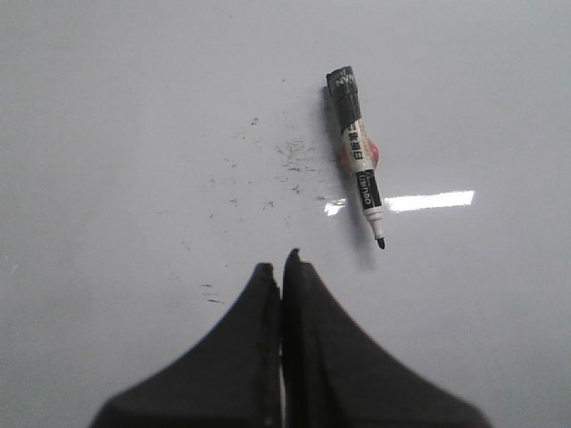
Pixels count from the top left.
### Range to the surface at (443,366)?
32.8 cm

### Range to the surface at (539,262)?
33.1 cm

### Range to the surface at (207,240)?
35.0 cm

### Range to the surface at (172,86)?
36.3 cm

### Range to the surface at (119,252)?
35.3 cm

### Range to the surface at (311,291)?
10.0 cm

